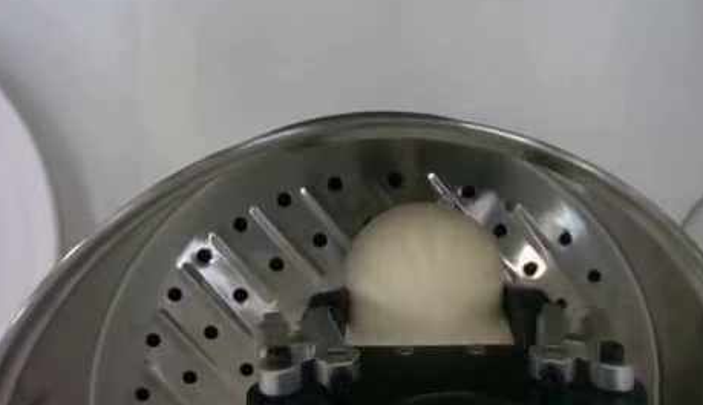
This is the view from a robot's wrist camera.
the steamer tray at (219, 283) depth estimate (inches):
9.7
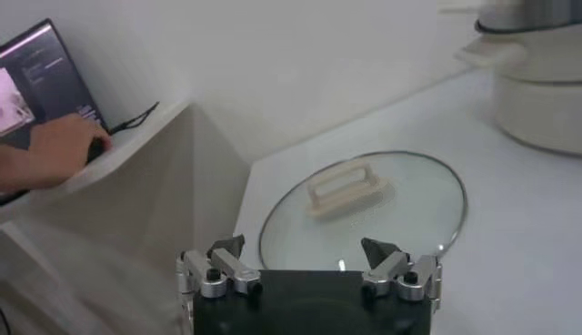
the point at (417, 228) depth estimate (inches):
13.3
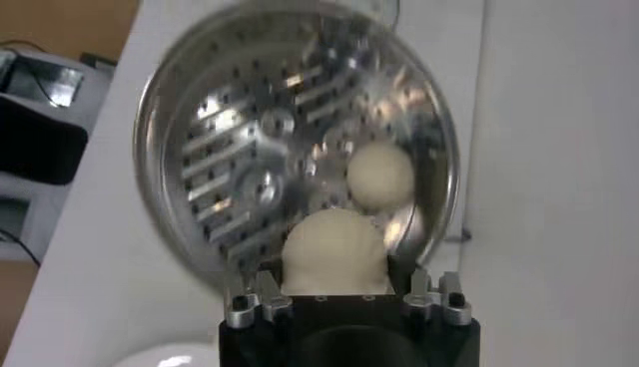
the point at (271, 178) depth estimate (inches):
13.8
